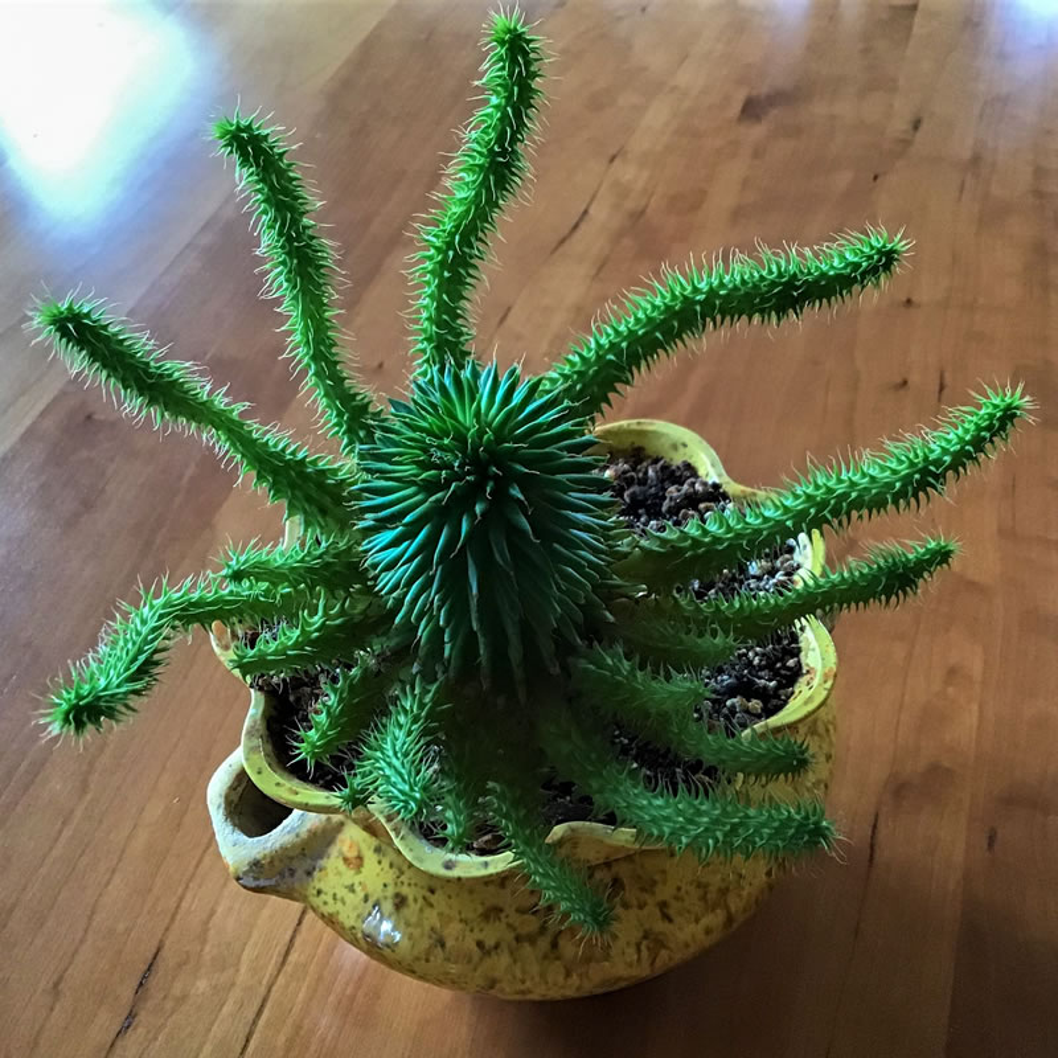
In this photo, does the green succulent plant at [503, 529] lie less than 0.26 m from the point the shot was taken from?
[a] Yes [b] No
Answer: [b]
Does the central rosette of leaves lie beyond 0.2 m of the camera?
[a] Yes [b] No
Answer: [a]
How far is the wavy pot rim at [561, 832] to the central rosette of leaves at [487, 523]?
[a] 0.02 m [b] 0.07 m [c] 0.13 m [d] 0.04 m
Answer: [b]
